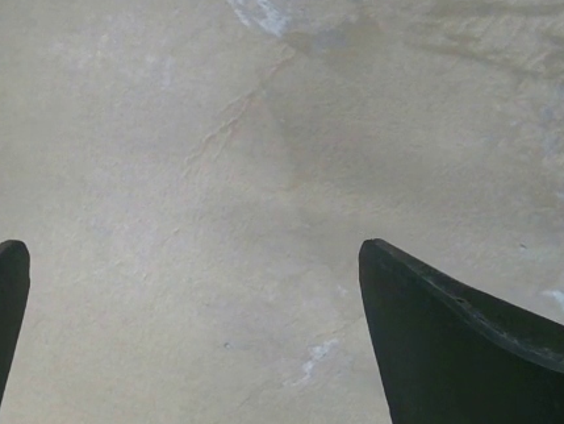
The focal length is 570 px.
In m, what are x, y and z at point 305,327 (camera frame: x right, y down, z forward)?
(0.008, 0.045, 0.230)

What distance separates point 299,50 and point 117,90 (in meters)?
0.072

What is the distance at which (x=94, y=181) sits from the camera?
0.745ft

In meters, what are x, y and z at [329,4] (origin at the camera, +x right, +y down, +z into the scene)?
(0.016, -0.073, 0.202)

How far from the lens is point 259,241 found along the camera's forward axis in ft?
0.737

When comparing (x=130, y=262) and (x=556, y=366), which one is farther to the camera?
(x=130, y=262)

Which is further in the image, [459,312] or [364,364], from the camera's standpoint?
[364,364]

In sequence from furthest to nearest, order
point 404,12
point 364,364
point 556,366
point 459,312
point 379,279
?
point 364,364
point 404,12
point 379,279
point 459,312
point 556,366

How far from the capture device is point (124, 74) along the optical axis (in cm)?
21.6

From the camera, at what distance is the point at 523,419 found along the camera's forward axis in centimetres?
8.1

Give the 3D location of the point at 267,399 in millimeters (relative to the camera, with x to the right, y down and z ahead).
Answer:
(-7, 77, 240)

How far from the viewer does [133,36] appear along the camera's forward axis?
21.2 cm

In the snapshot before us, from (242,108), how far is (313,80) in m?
0.028

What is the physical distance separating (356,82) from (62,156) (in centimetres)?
12.0

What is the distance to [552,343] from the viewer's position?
88 millimetres

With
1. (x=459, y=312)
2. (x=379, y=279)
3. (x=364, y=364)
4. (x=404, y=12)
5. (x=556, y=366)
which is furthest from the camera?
(x=364, y=364)

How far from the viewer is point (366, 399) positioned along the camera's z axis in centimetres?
23.4

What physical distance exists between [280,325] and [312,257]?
0.103ft

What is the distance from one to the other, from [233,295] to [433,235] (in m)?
0.079

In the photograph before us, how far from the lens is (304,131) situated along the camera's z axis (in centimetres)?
21.3

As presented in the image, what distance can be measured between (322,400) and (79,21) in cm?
17.9

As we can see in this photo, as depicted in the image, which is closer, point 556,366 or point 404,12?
point 556,366

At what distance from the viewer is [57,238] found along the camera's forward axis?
23.5cm
